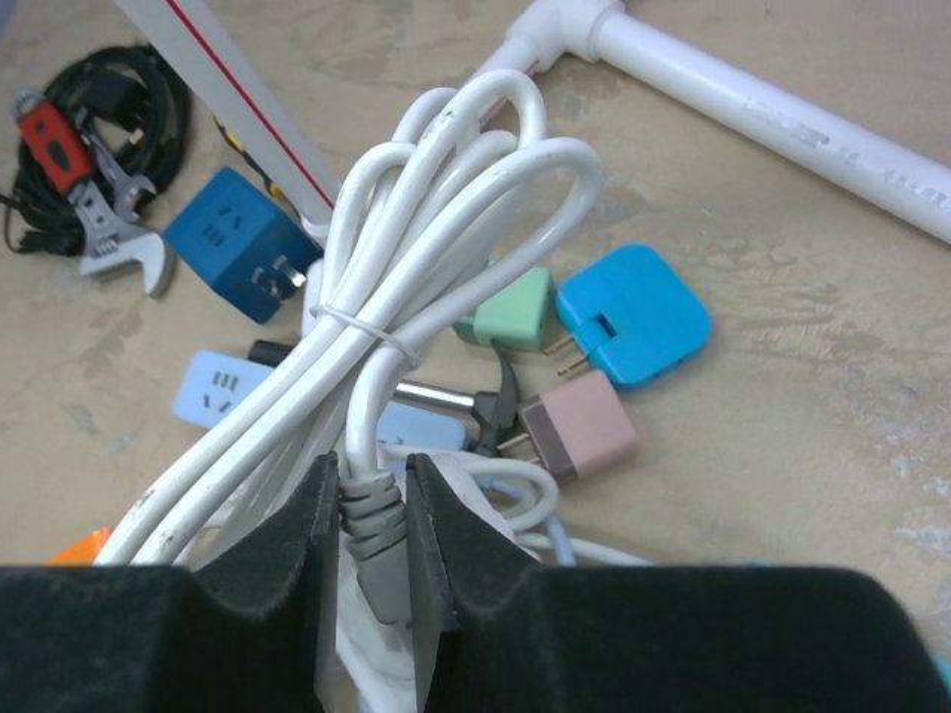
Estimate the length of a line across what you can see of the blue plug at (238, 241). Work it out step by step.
Actual span ≈ 8.0 cm
Opposite edges: (192, 199), (294, 293)
Apparent span = √((294 - 192)² + (293 - 199)²) = 139 px
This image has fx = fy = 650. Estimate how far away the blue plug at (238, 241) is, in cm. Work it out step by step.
Distance = focal length · actual span / apparent span = 650 · 8.0 / 139 = 37.4 cm
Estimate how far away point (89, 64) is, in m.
0.525
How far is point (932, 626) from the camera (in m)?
0.249
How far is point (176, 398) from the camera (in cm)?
39.3
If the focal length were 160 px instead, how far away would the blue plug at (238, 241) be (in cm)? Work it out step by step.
Distance = focal length · actual span / apparent span = 160 · 8.0 / 139 = 9.2 cm
